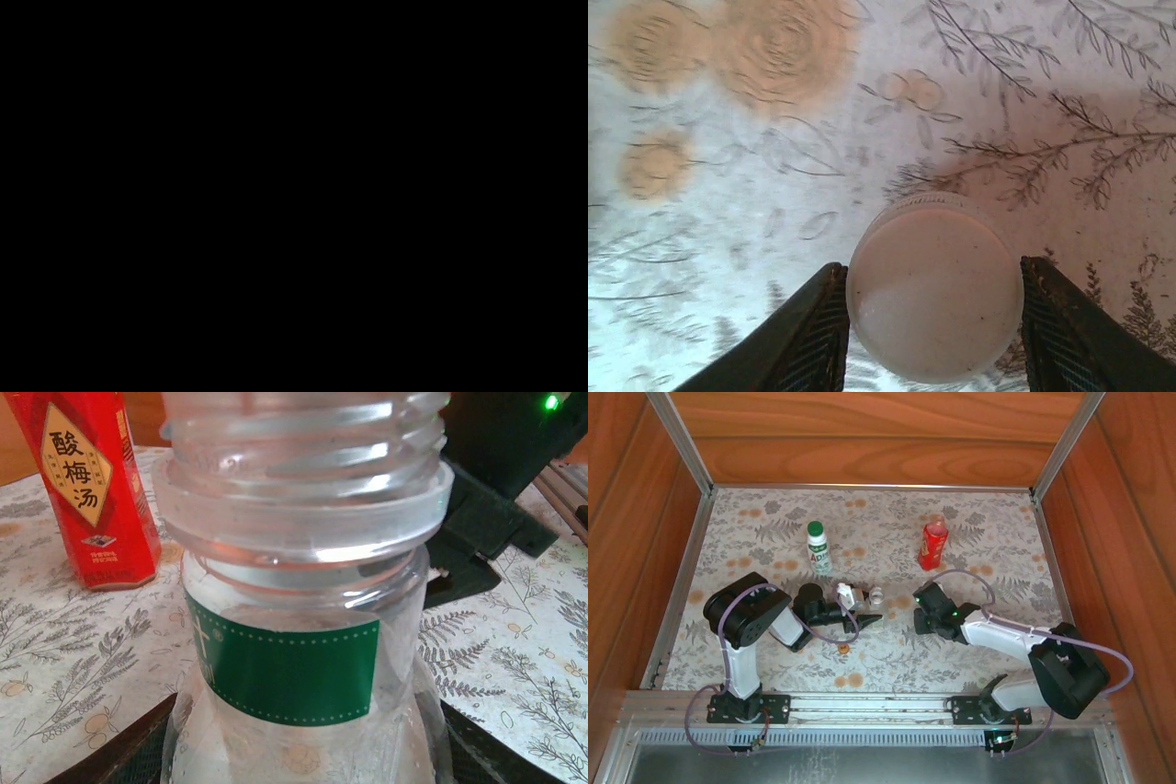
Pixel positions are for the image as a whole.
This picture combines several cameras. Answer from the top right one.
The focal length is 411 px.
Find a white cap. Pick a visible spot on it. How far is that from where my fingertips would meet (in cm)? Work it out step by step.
Where the fingertips would meet: at (934, 280), depth ≈ 9.6 cm
White cap: at (935, 301), depth ≈ 8.7 cm
Ahead = object depth - fingertip depth = 8.7 - 9.6 = -0.9 cm
Right of the fingertips ≈ 0.0 cm
Down from the fingertips ≈ 0.2 cm
Total distance = √(ahead² + right² + down²) = √((-0.9)² + 0.0² + 0.2²) = 0.9 cm
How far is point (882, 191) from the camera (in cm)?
11.9
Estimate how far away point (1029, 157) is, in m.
0.117
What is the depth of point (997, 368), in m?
0.115
